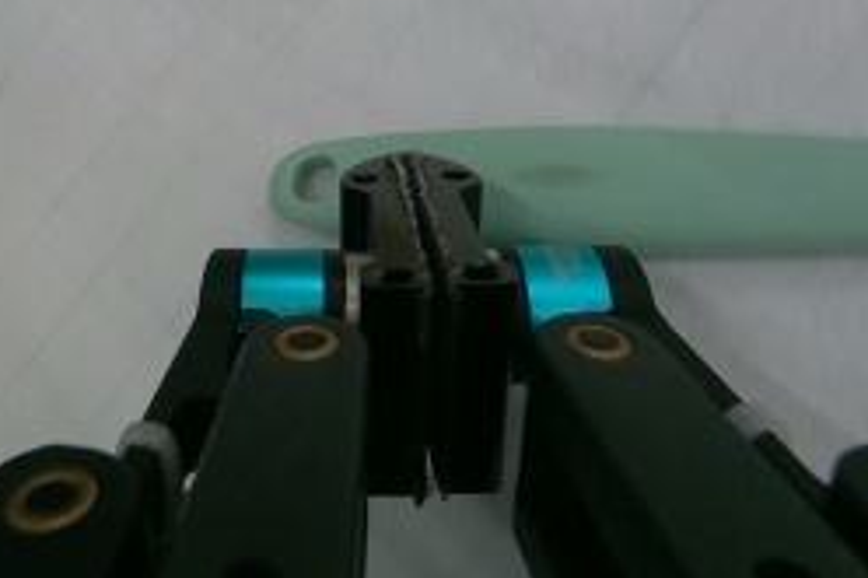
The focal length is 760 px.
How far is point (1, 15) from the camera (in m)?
0.181
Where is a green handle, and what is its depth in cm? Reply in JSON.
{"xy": [705, 194], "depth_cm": 9.7}
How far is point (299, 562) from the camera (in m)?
0.045
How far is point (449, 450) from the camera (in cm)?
7.4
